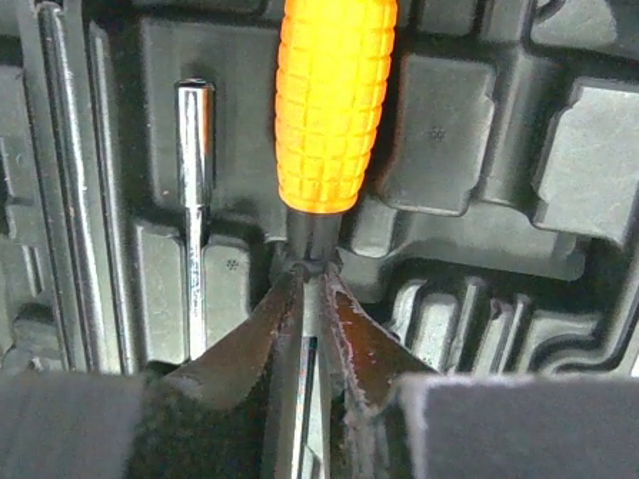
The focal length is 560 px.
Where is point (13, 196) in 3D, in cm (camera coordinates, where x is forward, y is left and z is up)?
(16.3, 9.0, 1.3)

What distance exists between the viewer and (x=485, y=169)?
14.3cm

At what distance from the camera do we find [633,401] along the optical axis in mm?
33

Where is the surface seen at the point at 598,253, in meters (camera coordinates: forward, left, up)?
(0.147, -0.073, -0.004)

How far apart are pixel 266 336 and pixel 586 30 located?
0.105 m

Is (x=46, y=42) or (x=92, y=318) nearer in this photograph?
(x=46, y=42)

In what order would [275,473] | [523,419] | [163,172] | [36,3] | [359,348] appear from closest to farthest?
[523,419] → [275,473] → [359,348] → [36,3] → [163,172]

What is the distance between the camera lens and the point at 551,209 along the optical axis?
0.135 meters

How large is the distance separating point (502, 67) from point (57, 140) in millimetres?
113

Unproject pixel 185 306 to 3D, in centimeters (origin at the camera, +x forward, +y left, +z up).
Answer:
(17.0, 4.1, -2.0)

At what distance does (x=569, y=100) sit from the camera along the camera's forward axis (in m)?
0.123

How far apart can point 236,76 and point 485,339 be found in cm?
9.8

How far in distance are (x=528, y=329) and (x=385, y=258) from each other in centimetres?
4.3

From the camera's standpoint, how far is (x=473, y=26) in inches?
5.19

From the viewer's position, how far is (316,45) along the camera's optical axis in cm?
11.5

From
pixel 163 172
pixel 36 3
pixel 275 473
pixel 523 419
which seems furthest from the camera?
pixel 163 172

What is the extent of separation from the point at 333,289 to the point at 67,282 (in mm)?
85

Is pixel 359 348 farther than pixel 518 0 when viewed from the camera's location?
No

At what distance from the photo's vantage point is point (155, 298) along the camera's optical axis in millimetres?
169

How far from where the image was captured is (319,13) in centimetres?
11.2

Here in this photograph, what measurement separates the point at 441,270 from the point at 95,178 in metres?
0.096

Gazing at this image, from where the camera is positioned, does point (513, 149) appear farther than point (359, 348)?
Yes

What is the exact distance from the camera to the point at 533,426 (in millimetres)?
33
